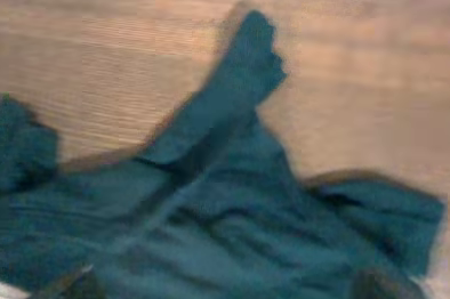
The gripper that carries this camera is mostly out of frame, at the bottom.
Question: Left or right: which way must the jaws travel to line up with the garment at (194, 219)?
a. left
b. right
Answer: a

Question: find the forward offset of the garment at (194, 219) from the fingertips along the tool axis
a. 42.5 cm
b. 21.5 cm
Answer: b

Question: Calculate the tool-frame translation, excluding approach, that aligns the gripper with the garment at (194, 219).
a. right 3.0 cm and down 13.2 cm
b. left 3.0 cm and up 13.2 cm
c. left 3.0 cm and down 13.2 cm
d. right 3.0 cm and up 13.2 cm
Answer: c

